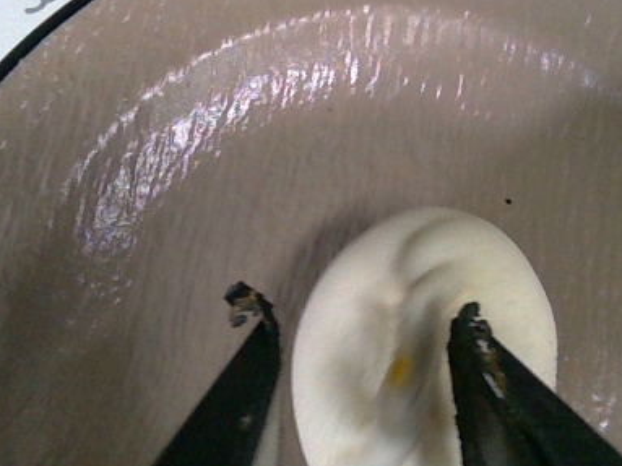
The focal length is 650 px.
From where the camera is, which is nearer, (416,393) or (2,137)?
(416,393)

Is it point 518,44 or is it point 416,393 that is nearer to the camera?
point 416,393

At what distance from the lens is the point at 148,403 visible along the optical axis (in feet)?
0.487

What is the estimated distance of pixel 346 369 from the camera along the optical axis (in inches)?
4.43

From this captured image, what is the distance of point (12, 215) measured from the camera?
150 millimetres

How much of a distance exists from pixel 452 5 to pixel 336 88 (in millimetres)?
37

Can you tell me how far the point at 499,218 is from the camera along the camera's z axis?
0.526 feet

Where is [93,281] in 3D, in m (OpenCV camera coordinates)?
(-0.052, 0.012, 0.155)

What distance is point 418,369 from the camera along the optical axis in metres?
0.107

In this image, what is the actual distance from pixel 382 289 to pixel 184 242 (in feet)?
0.216

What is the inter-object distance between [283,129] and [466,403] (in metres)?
0.099

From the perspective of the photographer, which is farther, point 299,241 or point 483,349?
point 299,241

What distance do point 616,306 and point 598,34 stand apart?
0.066 meters

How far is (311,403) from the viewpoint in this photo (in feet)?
0.374

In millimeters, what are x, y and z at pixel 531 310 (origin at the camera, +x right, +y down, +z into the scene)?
(38, 13, 112)

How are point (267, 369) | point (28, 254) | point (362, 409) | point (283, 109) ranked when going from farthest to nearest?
point (283, 109) → point (28, 254) → point (362, 409) → point (267, 369)

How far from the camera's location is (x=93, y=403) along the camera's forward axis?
0.146 metres

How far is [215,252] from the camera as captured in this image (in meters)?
0.163

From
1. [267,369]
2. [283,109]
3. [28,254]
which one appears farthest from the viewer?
[283,109]

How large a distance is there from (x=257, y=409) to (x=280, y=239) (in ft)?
0.277

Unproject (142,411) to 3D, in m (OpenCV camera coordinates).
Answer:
(-0.038, 0.040, 0.148)

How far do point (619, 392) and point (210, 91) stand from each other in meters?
0.120

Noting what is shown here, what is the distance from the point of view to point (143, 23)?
0.163m
